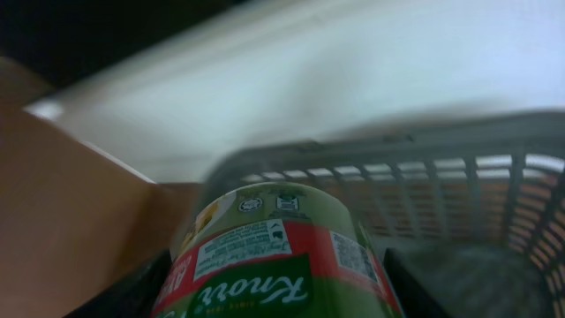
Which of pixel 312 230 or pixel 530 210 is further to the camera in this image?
pixel 530 210

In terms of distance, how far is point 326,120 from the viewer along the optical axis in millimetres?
473

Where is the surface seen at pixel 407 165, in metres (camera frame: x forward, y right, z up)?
(0.317, 0.141, -0.008)

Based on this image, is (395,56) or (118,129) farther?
(118,129)

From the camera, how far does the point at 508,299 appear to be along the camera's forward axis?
0.37 metres

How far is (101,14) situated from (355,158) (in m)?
0.47

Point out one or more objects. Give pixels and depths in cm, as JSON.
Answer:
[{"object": "knorr can", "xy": [268, 252], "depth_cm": 6.1}, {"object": "basket", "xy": [459, 185], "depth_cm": 32.4}]

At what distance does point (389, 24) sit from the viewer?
1.000 feet

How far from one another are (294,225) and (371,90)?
0.36 m

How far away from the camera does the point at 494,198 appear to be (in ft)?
1.05

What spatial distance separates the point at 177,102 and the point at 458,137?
459 millimetres

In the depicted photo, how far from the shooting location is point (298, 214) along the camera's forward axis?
73mm

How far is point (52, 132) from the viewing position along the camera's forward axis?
78.7 cm

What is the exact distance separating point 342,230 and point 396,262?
21mm

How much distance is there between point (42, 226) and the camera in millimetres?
753

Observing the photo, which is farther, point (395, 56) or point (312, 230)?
point (395, 56)

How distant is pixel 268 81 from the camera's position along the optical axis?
429 mm

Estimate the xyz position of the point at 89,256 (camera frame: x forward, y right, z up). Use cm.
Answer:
(83.7, -56.1, -29.0)
